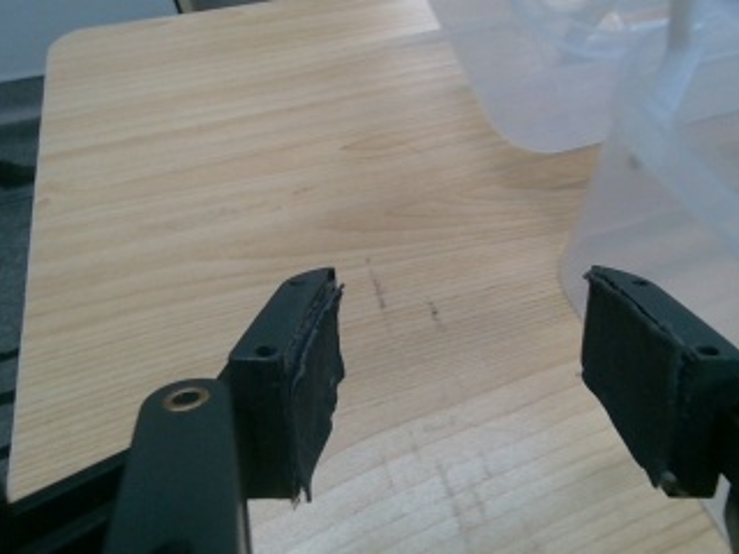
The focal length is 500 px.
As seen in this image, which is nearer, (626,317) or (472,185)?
(626,317)

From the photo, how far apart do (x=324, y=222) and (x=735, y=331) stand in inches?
7.11

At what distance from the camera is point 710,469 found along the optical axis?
0.071 m

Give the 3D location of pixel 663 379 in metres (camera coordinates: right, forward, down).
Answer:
(0.045, 0.073, 0.016)

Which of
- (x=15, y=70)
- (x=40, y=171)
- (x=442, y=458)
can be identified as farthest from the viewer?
(x=15, y=70)

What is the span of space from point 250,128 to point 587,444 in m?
0.244

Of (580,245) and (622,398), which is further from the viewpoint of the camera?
(580,245)

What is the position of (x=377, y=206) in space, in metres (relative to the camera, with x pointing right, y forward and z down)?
(0.005, 0.260, -0.036)

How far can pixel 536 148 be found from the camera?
246 millimetres

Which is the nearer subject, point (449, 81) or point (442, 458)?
point (442, 458)

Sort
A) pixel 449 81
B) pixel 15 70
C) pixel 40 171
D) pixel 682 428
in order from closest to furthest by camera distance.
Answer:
pixel 682 428, pixel 40 171, pixel 449 81, pixel 15 70

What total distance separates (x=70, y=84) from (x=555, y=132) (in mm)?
299

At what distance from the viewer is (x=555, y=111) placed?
246 millimetres

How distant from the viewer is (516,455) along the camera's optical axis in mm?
183

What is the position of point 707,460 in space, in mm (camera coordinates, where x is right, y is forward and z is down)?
(51, 71, 28)

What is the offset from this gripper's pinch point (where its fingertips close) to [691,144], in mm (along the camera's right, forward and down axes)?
(70, 19, -44)

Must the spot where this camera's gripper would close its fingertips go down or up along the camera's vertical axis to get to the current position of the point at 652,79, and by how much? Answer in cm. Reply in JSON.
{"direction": "up", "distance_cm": 6.8}

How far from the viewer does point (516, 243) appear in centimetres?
24.2

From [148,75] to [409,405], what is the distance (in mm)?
277

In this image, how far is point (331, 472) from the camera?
0.607ft

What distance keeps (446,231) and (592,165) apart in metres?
0.099

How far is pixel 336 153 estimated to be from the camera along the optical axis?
11.22 inches

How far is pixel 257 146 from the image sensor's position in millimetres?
291

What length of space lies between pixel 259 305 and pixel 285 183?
0.251ft

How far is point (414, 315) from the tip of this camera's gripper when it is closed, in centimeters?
11.0

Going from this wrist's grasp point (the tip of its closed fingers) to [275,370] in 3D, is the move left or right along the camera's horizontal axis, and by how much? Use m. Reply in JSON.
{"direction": "left", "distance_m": 0.032}

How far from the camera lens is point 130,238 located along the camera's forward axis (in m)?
0.255
